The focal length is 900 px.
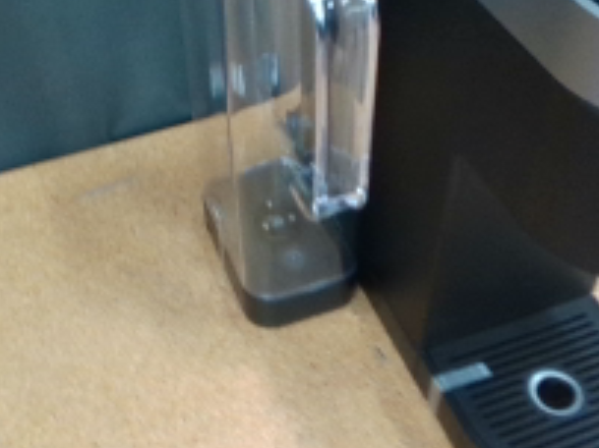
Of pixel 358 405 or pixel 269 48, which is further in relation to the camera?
pixel 358 405

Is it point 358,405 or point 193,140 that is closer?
point 358,405

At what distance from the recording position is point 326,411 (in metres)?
0.538

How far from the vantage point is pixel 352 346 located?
56.9cm

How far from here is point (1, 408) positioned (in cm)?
53.9

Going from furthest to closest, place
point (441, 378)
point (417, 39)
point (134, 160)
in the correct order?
point (134, 160) > point (441, 378) > point (417, 39)

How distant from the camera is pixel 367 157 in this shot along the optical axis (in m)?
0.428

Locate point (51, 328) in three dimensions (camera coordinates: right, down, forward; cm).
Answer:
(-15.8, 6.7, 57.7)

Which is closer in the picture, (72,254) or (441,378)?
(441,378)

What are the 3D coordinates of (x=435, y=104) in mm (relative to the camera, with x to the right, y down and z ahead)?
(62, -55, 412)

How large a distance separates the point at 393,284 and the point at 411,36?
0.176 metres

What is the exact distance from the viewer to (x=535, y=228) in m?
0.363

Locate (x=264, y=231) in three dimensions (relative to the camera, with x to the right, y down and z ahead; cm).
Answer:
(-2.1, 0.4, 52.2)

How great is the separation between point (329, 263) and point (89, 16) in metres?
0.249

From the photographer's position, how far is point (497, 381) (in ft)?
1.705

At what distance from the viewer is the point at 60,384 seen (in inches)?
21.65

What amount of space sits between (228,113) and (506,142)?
5.82 inches

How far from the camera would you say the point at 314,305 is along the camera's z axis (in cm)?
57.5

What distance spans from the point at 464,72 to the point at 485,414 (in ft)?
0.703

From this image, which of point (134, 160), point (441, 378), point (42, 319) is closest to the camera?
point (441, 378)

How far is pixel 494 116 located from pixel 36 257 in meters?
0.368

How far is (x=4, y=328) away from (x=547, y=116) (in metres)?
0.387

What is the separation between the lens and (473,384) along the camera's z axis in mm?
518
